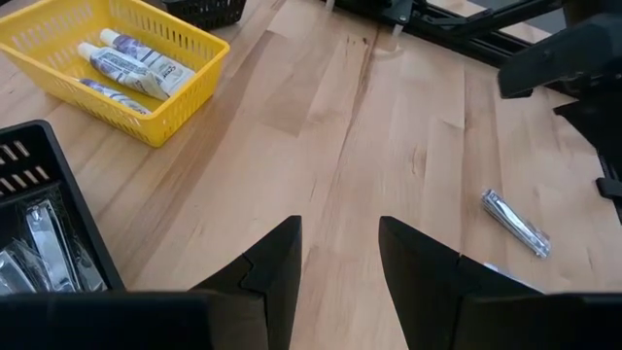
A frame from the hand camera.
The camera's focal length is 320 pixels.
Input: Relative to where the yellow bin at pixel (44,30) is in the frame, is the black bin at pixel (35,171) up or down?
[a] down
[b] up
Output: a
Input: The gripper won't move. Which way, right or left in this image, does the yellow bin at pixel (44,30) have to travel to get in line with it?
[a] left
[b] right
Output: b
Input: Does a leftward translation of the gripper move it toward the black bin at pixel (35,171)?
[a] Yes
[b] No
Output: a
